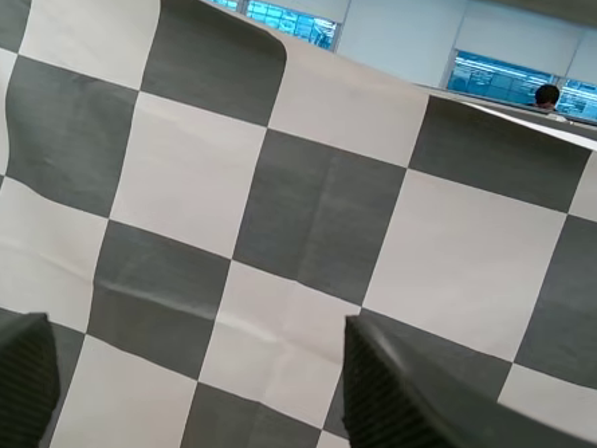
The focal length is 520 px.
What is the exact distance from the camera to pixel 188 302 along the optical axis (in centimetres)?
61.6

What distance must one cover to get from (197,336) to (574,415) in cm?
40.1

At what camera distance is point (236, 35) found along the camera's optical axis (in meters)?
0.555

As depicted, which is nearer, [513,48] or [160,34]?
[160,34]

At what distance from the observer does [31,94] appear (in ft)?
1.940

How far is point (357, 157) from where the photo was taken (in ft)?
1.824

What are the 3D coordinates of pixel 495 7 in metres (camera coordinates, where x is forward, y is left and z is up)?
(5.417, -2.042, 2.255)

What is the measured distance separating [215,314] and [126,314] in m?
0.112

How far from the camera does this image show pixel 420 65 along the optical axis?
5635 millimetres

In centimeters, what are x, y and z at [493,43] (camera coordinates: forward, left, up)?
(551.3, -203.9, 190.4)

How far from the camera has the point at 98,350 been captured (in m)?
0.640

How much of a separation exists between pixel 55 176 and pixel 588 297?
590mm

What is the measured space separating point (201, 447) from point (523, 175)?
48.0cm

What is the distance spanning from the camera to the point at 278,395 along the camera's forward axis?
2.022ft

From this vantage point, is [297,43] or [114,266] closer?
[297,43]

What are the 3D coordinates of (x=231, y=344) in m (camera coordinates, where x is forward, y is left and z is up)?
(0.617, 0.080, -0.141)

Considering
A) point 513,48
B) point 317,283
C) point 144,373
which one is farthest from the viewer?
point 513,48

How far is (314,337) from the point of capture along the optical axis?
0.597m

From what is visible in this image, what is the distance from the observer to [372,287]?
570mm

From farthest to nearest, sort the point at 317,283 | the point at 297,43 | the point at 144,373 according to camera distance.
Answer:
the point at 144,373 > the point at 317,283 > the point at 297,43

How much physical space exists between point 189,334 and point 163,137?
0.236 m

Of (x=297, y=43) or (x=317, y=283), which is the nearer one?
(x=297, y=43)

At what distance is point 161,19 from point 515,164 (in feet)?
1.342
